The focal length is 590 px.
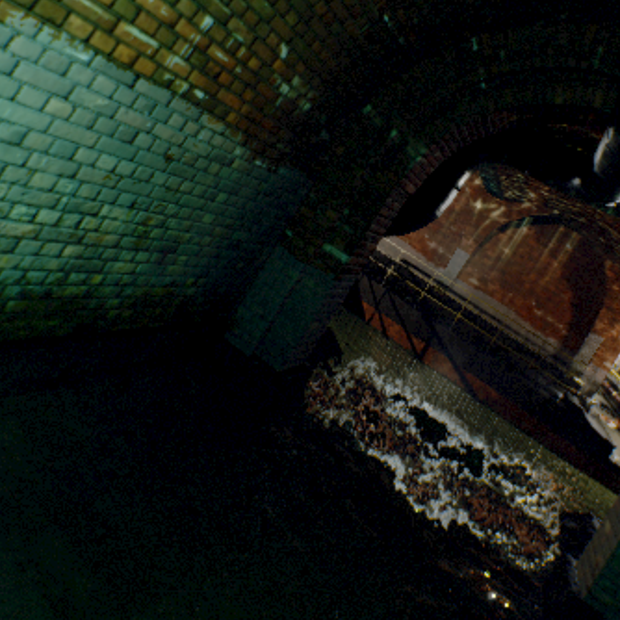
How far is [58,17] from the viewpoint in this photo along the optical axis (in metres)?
2.50

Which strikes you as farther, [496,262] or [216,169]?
[496,262]

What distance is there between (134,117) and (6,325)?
52.7 inches

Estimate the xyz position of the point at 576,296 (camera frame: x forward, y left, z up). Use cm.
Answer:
(1845, -869, 47)

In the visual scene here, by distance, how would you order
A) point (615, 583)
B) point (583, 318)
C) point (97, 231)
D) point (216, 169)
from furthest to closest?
1. point (583, 318)
2. point (615, 583)
3. point (216, 169)
4. point (97, 231)

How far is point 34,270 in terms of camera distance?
3440 mm

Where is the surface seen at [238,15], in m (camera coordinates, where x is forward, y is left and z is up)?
(3.25, 0.40, 1.68)

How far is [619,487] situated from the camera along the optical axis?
16461mm

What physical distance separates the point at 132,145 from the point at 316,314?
9.21 feet

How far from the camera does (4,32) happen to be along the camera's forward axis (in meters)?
2.39

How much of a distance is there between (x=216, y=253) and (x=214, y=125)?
136 centimetres

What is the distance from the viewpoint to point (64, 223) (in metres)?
3.38

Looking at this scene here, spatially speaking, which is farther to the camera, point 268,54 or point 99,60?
point 268,54

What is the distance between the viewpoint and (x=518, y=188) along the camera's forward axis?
606 inches

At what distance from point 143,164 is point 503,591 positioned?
4.65 m

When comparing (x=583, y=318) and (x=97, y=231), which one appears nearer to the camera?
(x=97, y=231)

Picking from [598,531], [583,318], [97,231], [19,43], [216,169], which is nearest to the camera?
[19,43]

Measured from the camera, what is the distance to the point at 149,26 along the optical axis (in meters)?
2.87

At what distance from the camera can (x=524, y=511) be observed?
7.46m

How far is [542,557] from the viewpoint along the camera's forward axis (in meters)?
6.40

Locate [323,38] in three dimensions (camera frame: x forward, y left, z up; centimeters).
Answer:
(397, -10, 192)

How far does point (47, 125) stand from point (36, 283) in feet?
3.29

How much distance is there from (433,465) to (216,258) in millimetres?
14666
